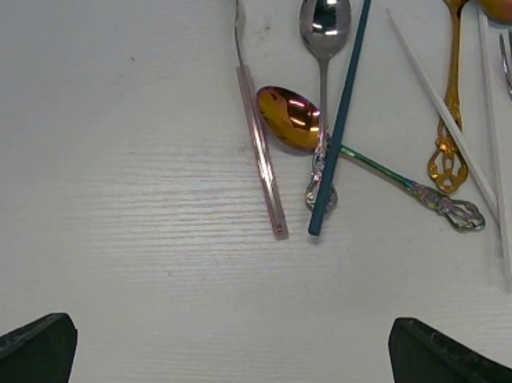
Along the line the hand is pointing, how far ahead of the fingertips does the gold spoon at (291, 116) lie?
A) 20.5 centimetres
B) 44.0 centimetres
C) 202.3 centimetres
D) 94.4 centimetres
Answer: A) 20.5 centimetres
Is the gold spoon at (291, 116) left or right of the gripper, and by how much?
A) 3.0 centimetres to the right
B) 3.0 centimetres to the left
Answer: A) 3.0 centimetres to the right
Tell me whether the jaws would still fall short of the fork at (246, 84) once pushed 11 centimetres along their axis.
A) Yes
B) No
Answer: A) Yes
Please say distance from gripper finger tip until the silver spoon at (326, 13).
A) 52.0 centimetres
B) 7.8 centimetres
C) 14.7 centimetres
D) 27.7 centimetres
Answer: D) 27.7 centimetres
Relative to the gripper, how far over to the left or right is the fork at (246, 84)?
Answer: 0.1 centimetres to the right
